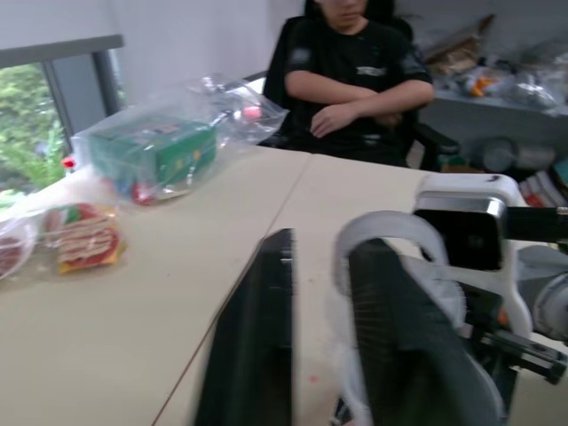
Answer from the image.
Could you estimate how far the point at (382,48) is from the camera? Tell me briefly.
The depth is 104.0 cm.
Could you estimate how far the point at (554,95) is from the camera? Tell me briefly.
The depth is 121.1 cm.
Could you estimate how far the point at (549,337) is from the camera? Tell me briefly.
The depth is 25.1 cm.
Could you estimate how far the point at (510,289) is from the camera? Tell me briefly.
The depth is 18.1 cm.
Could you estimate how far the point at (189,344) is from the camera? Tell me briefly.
The depth is 34.1 cm.
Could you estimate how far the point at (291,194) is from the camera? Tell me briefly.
The depth is 59.2 cm.
